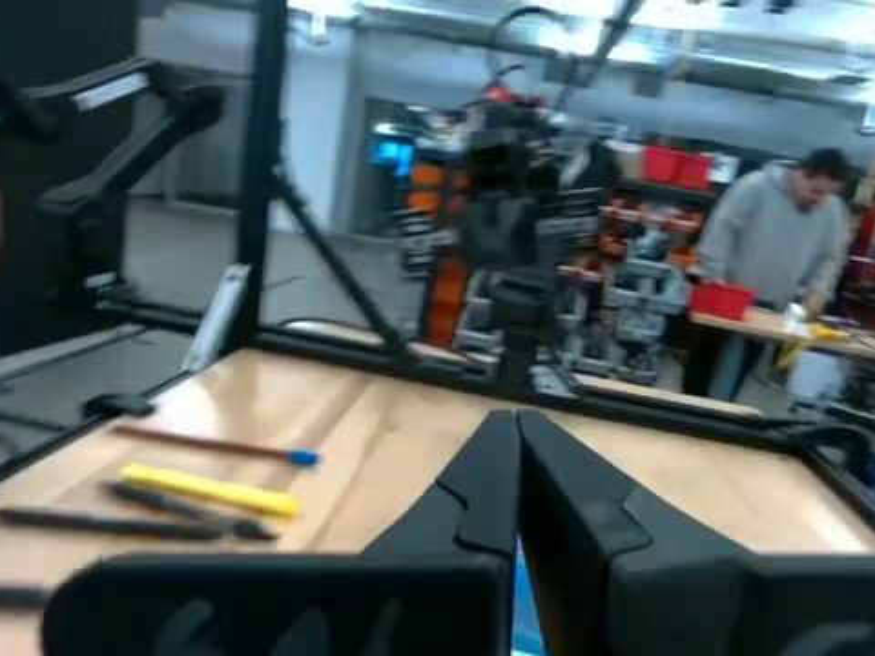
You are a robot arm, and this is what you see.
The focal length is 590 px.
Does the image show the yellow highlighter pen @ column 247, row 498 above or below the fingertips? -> Below
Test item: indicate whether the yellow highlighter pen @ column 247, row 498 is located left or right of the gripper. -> Left
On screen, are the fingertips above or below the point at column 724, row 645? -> Above
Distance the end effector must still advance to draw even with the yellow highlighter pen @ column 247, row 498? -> 26.9cm
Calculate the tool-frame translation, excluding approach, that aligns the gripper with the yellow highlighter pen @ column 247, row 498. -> Left by 16.6cm and down by 21.4cm
